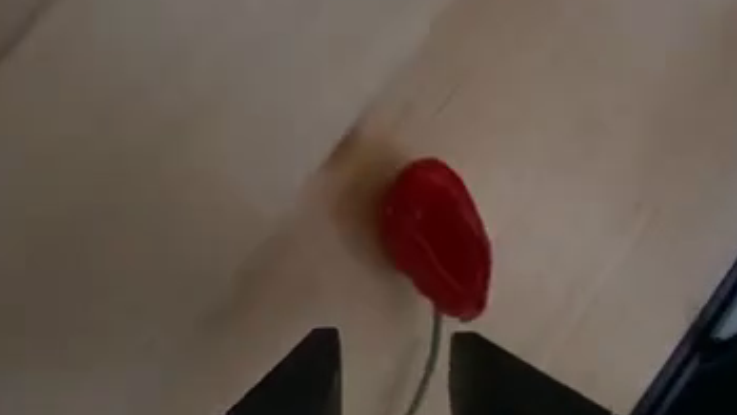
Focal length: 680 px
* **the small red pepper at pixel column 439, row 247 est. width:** 0.019 m
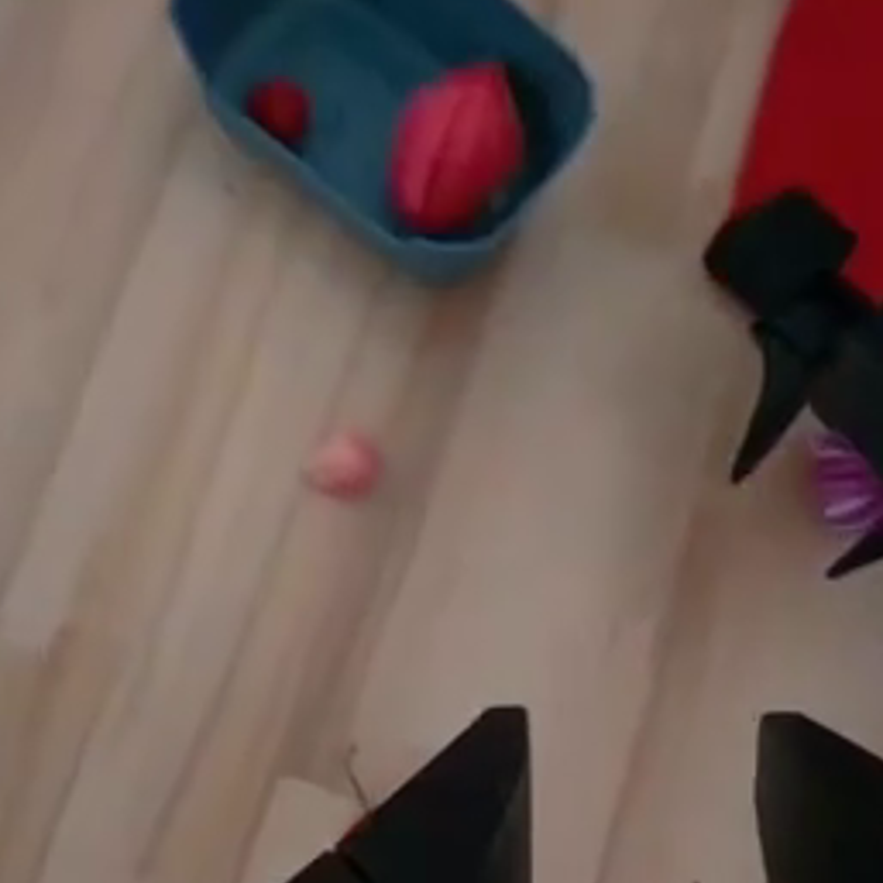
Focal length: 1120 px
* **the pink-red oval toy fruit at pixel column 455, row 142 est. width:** 0.053 m
